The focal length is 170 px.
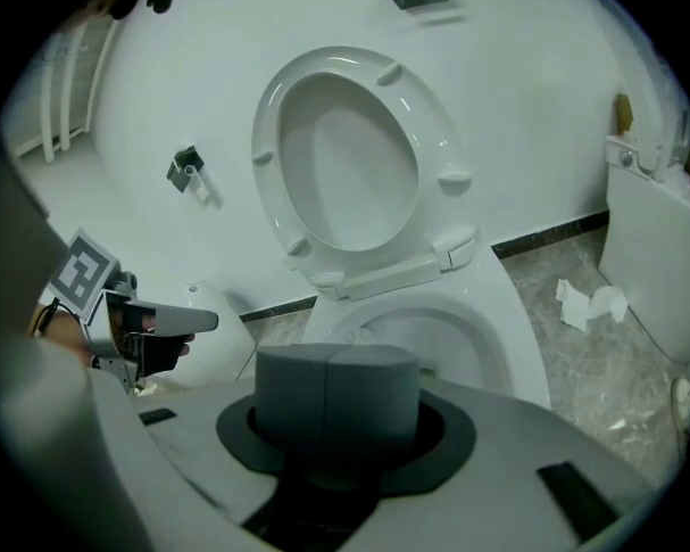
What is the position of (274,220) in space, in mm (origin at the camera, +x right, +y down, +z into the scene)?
(-138, -109, 314)

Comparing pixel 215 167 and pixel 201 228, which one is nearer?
pixel 215 167

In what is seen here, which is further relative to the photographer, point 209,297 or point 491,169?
point 209,297

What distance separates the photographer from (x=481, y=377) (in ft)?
0.693

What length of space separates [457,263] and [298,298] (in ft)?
3.176

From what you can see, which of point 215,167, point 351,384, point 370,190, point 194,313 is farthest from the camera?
point 215,167

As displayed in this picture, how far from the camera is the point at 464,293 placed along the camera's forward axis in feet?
0.730

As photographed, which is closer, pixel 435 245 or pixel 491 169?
pixel 435 245

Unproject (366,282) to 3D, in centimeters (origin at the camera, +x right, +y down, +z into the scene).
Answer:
(3.9, 1.2, 30.4)

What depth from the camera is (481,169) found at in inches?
17.02

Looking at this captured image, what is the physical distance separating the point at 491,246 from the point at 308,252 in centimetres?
75.6

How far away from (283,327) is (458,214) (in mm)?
1141

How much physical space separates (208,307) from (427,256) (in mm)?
1111

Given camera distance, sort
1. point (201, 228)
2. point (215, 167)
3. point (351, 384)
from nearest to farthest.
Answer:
point (351, 384), point (215, 167), point (201, 228)

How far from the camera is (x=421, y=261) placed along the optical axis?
26.3 cm

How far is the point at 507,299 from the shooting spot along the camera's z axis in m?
0.174

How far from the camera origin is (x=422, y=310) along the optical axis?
292 mm

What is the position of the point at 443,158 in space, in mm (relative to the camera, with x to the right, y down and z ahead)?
(134, -161, 187)

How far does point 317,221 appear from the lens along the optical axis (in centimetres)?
30.7

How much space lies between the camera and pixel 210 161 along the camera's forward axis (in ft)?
1.853

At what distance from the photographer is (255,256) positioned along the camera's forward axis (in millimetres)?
891

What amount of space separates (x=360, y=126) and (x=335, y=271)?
0.876 feet

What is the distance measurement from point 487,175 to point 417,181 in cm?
49.1
